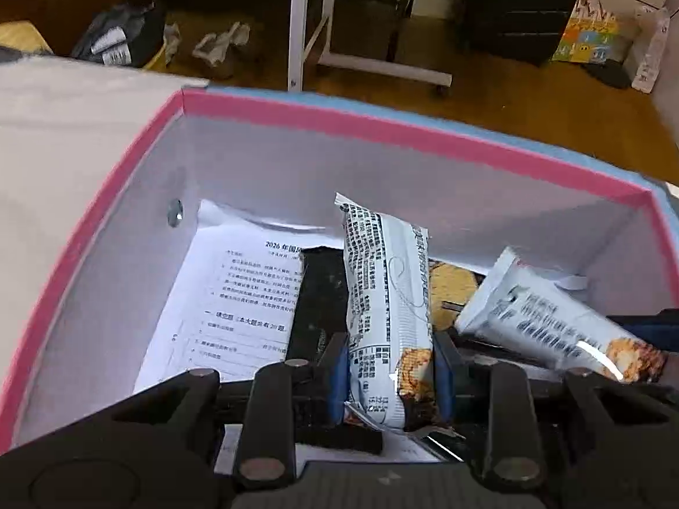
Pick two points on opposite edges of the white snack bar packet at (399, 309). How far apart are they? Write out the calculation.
Real size ≈ 2.7 cm
Opposite edges: (347, 313), (429, 307)
Apparent size = √((429 − 347)² + (313 − 307)²) = 82 px
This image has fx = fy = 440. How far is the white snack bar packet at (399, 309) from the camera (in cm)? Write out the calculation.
Depth = focal length × real size / apparent size = 440 × 2.7 / 82 = 14.5 cm
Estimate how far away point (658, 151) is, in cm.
122.4
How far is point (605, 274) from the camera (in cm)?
26.6
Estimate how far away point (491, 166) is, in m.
0.227
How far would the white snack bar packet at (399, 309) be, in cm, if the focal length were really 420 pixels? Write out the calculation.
Depth = focal length × real size / apparent size = 420 × 2.7 / 82 = 13.8 cm
